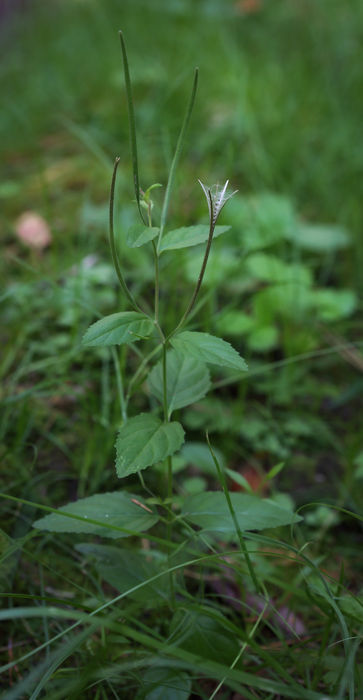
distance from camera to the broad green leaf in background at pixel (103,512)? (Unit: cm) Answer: About 15.7cm.
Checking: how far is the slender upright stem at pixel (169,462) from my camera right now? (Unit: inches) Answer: Approximately 6.2in.
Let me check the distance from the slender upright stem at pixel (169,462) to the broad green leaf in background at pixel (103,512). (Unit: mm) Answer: They're about 25mm apart.
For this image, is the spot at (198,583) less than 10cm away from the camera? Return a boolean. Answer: False
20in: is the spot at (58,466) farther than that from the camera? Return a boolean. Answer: False
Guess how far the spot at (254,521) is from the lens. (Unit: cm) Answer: 15.4cm or so.
